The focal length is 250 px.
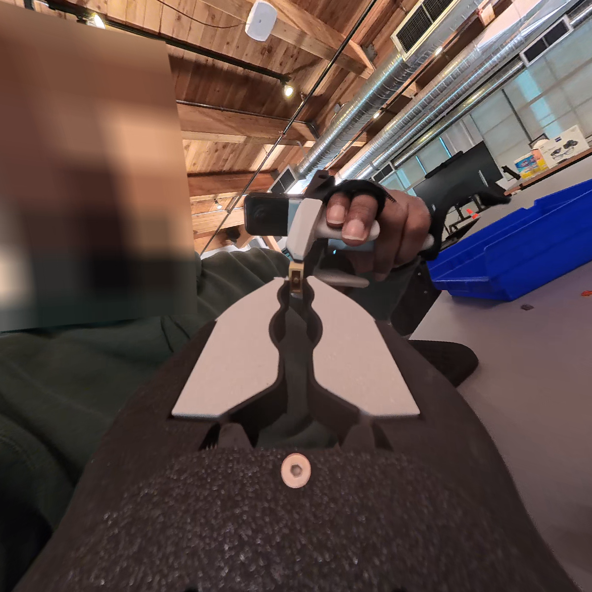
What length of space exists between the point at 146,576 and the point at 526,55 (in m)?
8.032

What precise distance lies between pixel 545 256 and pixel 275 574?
54.8 cm

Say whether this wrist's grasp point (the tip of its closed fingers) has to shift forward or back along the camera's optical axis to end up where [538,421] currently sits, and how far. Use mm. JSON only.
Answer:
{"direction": "forward", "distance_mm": 56}

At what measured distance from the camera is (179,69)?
2470 mm

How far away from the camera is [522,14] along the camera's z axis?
11.825 feet

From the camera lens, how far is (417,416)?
0.064 m

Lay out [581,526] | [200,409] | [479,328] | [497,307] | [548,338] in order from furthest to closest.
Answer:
[497,307], [479,328], [548,338], [581,526], [200,409]

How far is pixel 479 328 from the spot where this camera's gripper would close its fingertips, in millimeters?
376

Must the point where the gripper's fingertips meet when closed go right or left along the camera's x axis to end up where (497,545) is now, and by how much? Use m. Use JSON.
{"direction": "right", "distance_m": 0.033}

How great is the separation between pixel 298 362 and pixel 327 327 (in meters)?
0.272

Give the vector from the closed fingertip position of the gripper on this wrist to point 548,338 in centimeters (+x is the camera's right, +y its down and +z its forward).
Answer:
(28.7, 5.7, 13.8)

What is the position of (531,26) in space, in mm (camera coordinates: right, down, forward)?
(3731, -4269, 3941)

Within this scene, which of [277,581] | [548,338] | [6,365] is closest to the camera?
[277,581]

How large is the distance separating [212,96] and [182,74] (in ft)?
1.437

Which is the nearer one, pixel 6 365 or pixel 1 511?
pixel 1 511

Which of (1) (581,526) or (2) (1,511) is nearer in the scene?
(1) (581,526)

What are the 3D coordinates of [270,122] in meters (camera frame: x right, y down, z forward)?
(-0.378, -2.543, 3.649)

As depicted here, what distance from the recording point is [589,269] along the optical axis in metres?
0.378

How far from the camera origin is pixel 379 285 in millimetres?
301

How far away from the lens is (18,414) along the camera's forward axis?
0.209 metres

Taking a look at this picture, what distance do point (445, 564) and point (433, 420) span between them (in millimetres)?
28

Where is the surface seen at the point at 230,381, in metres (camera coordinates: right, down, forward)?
(-0.019, 0.025, 0.072)

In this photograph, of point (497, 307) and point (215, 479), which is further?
point (497, 307)

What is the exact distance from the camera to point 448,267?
59.6 cm

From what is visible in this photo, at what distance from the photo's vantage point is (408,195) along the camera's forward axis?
0.687 feet

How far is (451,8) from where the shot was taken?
2.399 meters

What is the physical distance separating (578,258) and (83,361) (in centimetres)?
69.2
